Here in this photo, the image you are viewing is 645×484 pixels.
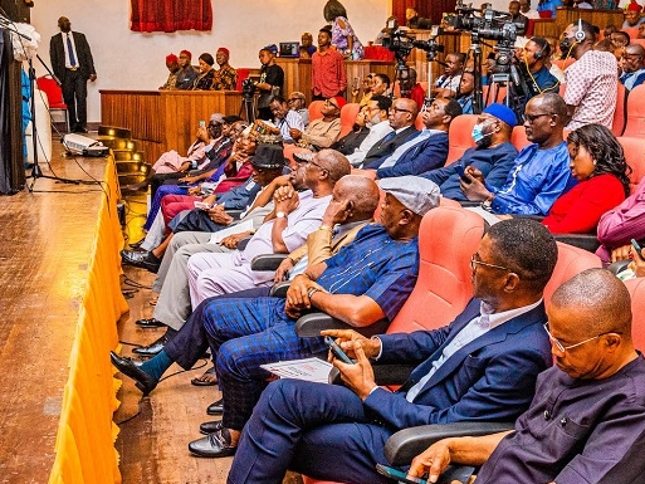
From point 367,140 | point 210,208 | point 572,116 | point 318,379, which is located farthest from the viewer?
point 367,140

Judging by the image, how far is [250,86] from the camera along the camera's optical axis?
30.7ft

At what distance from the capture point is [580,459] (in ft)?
5.17

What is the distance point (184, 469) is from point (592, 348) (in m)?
1.70

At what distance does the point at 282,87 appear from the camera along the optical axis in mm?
9781

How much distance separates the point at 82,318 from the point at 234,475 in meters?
0.88

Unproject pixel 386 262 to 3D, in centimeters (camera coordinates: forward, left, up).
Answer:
(292, -21, -6)

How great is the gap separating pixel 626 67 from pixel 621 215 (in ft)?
11.9

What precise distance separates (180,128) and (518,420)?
8.57m

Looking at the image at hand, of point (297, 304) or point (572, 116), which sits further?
point (572, 116)

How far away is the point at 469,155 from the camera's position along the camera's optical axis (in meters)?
4.52

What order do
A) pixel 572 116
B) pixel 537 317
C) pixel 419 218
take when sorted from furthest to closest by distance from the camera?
pixel 572 116 → pixel 419 218 → pixel 537 317

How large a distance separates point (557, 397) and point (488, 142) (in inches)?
116

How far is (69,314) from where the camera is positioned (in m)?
2.88

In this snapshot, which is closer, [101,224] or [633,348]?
[633,348]

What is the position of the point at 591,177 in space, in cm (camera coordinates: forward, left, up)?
(324, -99, 24)

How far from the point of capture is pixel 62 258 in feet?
11.8

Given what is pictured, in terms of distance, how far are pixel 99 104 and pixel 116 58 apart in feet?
2.06

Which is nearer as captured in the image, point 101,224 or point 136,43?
point 101,224

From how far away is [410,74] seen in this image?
7.27 meters

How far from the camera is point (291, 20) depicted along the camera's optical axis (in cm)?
1214

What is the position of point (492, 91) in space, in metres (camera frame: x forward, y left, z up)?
(5.58, -1.06, 0.95)

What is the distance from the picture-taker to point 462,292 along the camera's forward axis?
2488mm
